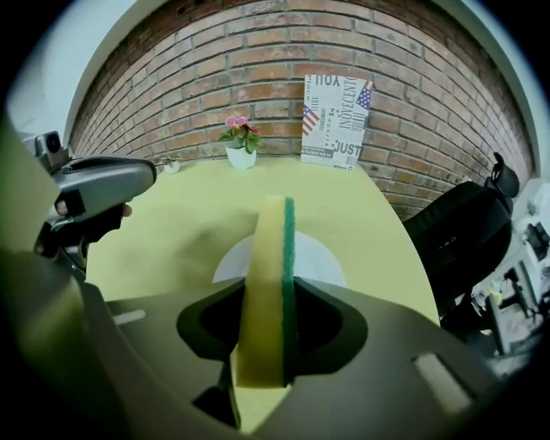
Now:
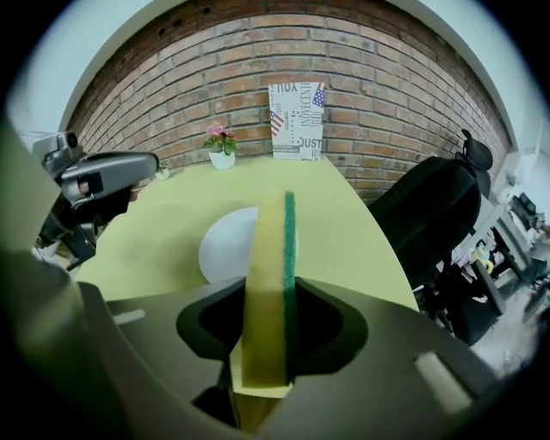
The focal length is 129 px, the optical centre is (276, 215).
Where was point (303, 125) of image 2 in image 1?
[342, 126]
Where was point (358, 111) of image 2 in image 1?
[400, 119]
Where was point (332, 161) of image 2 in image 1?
[366, 171]
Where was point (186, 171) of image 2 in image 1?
[198, 166]
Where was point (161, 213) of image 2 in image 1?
[165, 217]
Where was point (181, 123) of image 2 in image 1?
[197, 111]
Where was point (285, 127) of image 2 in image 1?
[320, 126]
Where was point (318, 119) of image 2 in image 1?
[360, 122]
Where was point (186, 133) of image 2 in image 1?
[202, 123]
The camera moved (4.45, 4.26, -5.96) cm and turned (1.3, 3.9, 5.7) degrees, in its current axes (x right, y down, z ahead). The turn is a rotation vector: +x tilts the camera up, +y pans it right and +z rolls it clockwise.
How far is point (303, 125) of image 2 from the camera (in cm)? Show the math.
Match in image 1: (342, 126)
Lens distortion: too large to triangulate
Estimated depth ≈ 36.1 cm
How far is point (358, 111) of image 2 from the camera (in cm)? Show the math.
Match in image 1: (400, 119)
Lens distortion: too large to triangulate
Estimated depth ≈ 35.5 cm
